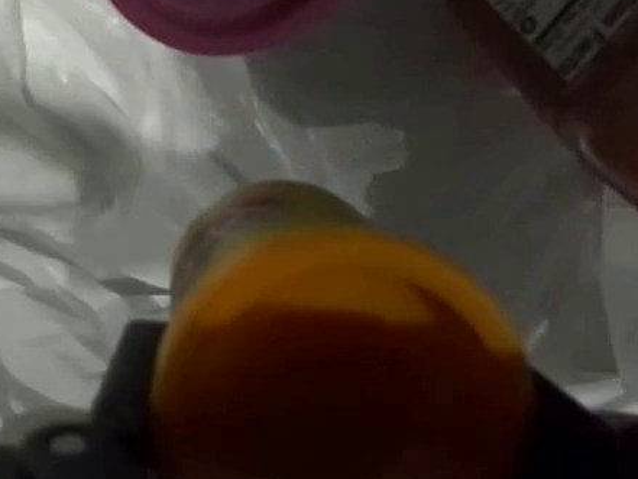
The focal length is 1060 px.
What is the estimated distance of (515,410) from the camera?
145mm

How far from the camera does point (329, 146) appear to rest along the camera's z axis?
0.260m

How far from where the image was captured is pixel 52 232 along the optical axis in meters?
0.250

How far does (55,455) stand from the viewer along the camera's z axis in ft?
0.385

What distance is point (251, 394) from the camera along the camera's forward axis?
138mm

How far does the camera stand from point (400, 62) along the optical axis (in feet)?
0.838

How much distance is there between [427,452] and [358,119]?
127 millimetres

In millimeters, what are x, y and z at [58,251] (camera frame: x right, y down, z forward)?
(-63, 3, 251)

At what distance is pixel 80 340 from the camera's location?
246 mm

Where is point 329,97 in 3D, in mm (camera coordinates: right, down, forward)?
(2, -34, 256)

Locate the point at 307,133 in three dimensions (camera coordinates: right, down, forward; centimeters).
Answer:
(-0.3, -2.5, 25.8)

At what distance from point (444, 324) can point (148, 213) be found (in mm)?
129

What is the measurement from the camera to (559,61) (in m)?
0.209

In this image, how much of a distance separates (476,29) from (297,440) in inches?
5.05

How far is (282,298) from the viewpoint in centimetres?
13.6
